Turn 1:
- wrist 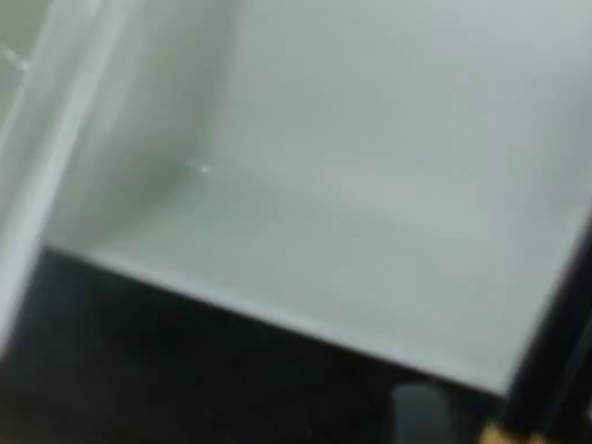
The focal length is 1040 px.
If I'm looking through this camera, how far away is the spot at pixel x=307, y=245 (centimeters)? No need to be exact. 19 centimeters
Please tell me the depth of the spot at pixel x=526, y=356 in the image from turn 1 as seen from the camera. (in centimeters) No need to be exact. 18 centimeters
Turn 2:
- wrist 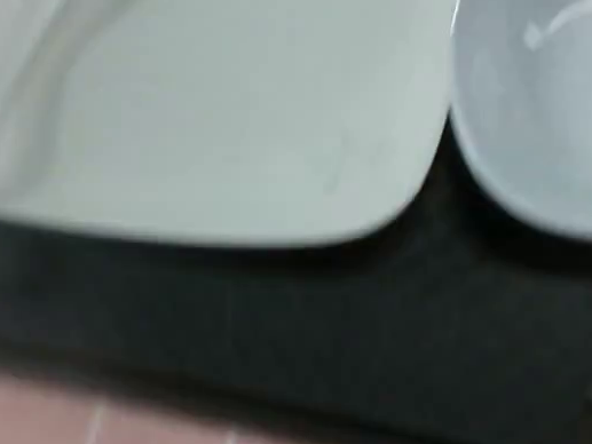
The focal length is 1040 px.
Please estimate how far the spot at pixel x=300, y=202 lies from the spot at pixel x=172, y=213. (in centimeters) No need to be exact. 5 centimeters
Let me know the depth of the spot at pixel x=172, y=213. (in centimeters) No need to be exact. 36 centimeters
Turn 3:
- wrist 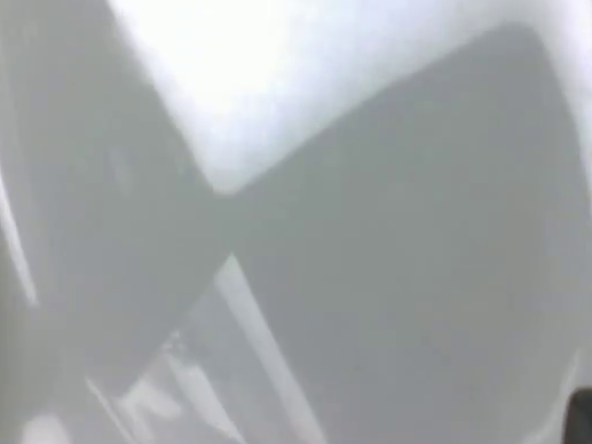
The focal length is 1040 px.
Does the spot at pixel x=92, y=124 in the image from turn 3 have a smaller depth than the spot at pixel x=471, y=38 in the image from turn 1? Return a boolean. false
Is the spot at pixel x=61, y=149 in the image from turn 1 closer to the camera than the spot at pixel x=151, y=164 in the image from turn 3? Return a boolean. true
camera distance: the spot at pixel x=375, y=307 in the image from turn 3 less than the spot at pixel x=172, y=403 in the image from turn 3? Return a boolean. true
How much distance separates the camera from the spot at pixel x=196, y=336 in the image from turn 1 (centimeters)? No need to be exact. 21 centimeters
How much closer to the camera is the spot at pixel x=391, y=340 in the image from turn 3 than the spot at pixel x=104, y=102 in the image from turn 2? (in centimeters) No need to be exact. 20 centimeters
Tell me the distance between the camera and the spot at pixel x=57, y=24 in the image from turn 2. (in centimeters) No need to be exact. 40 centimeters
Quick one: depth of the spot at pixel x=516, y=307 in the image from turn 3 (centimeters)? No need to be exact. 17 centimeters
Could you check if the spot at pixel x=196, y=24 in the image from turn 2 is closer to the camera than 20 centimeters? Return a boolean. false
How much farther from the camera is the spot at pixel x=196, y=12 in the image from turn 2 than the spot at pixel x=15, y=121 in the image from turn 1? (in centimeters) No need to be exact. 21 centimeters
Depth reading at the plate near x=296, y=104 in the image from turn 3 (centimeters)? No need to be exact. 20 centimeters
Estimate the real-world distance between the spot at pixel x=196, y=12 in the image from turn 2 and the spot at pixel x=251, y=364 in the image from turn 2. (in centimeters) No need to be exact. 13 centimeters
